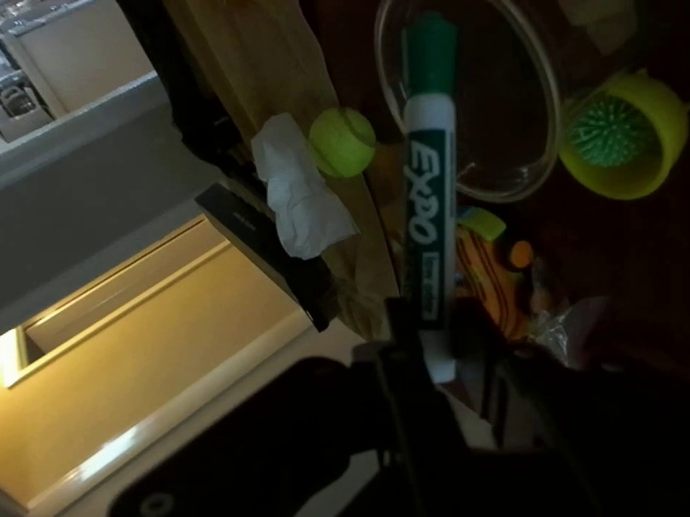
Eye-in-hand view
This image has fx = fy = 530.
Depth reading at the point at x=79, y=169?
A) 398.7 cm
B) 40.8 cm
C) 87.2 cm
D) 186.5 cm
=> D
Need depth of the green spiky ball near x=609, y=131 from the camera.
A) 145.6 cm
B) 81.7 cm
C) 45.9 cm
D) 25.7 cm
=> D
Please report the distance between the lens and the yellow-green cup near x=670, y=133.
A) 37.1 cm
B) 23.8 cm
=> B
How far off is the green-capped white Expo marker near x=428, y=209 from whoever took this picture?
A) 24.0 cm
B) 37.4 cm
C) 9.9 cm
D) 15.4 cm
=> D
Is distance camera to the point at x=338, y=317 smaller than 130 cm?
A) Yes
B) No
=> A
